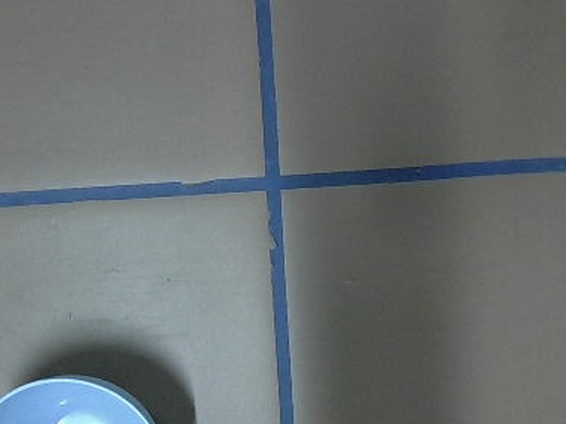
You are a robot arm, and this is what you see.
Input: I'm checking: pixel 62,130 further than 900 millimeters from the camera? True or false?
Output: false
Input: Are the camera and pixel 297,96 separated by more than 780 millimeters? True or false?
Output: false
Input: Estimate how far from the lens pixel 511,68 is. Use millimeters. Use a full sentence.
Output: In camera coordinates, pixel 511,68 has a depth of 486 millimeters.
